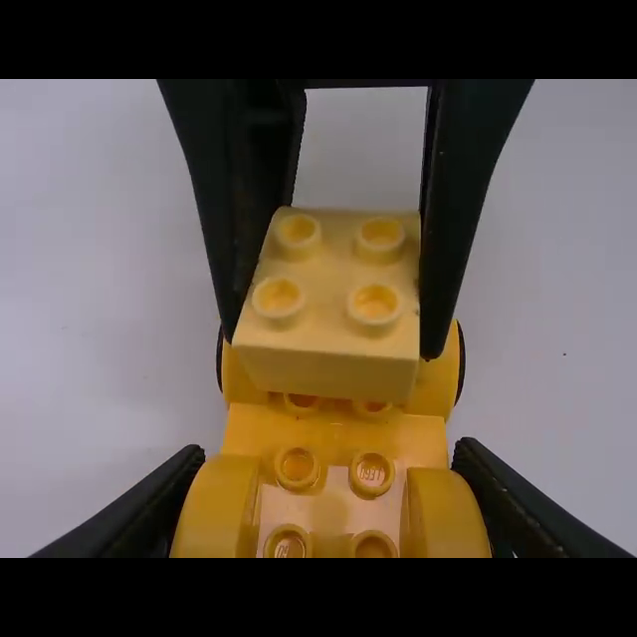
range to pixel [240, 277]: 75 mm
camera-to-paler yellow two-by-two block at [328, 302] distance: 73 mm
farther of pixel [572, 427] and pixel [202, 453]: Pixel [572, 427]
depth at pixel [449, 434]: 111 mm
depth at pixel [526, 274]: 143 mm
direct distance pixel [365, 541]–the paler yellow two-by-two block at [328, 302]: 49 mm
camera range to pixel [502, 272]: 143 mm
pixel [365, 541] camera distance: 78 mm
